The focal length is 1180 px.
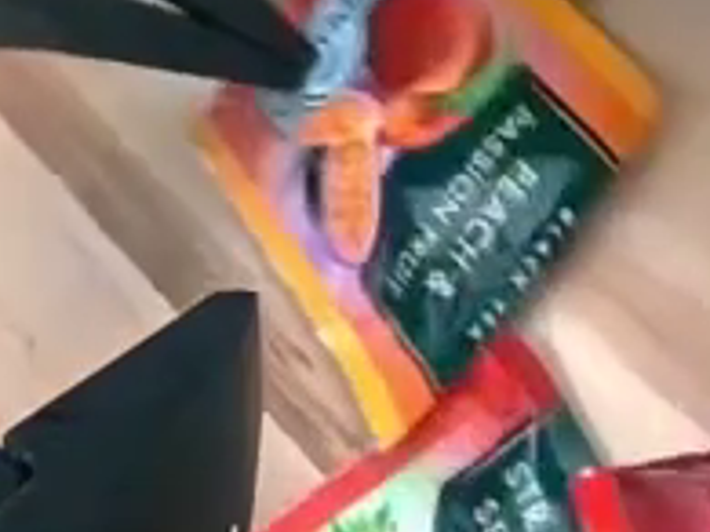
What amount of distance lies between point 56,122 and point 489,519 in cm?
14.1

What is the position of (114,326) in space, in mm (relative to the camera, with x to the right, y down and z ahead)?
(-46, 11, 232)

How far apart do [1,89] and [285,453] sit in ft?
0.42

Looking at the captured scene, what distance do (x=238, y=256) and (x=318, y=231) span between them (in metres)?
0.02

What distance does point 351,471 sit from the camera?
0.18m

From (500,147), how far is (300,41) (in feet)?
0.16

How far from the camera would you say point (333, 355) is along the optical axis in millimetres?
192

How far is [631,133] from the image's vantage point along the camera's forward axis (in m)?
0.16

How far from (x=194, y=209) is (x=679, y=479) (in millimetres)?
110

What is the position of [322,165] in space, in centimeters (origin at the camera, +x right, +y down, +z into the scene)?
(-0.5, -1.7, 19.5)

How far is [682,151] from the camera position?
0.15 m

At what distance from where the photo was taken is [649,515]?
0.14m

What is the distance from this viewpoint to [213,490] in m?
0.09

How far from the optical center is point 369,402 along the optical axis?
0.595 ft

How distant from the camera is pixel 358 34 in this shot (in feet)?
0.64

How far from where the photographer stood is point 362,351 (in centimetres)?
18.4

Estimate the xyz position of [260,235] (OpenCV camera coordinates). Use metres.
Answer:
(-0.016, -0.006, 0.205)

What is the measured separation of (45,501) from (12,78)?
219 millimetres
